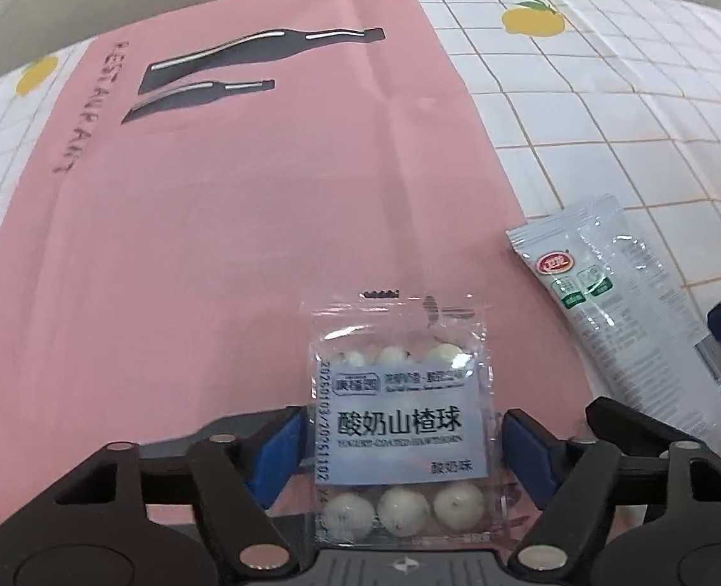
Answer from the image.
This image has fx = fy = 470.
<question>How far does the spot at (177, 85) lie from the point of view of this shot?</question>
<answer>Approx. 274 millimeters</answer>
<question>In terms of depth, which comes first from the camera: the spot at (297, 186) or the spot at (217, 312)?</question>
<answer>The spot at (217, 312)</answer>
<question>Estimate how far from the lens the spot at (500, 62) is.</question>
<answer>Approx. 270 millimeters</answer>
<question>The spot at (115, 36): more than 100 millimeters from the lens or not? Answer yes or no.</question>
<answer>Yes</answer>
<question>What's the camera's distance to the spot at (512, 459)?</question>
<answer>Approx. 124 millimeters</answer>
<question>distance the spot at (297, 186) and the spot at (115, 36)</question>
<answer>Approx. 289 millimeters</answer>
